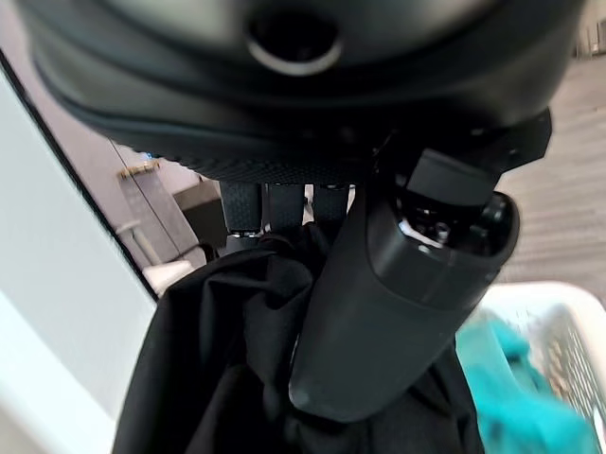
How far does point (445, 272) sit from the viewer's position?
0.052 metres

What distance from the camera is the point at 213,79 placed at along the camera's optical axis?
0.044 meters

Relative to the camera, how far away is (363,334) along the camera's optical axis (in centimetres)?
6.4

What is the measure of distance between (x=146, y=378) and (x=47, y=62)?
0.070m

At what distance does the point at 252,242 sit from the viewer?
11.8 cm

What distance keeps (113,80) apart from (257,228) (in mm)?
82

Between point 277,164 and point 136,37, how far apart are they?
0.114 feet

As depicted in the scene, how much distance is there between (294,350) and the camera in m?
0.080

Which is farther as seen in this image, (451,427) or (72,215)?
(72,215)

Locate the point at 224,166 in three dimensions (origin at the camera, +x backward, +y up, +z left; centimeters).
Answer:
(-7.3, 1.8, 2.3)

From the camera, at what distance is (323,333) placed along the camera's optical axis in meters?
0.069

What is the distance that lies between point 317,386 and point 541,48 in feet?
0.268

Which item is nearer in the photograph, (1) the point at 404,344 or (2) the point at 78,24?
(2) the point at 78,24

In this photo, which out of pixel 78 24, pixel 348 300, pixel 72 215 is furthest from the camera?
pixel 72 215

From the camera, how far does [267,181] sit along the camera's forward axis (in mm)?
84

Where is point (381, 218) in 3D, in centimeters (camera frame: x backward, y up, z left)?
(-5.5, 0.4, -1.2)

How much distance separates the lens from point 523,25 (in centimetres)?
3.9
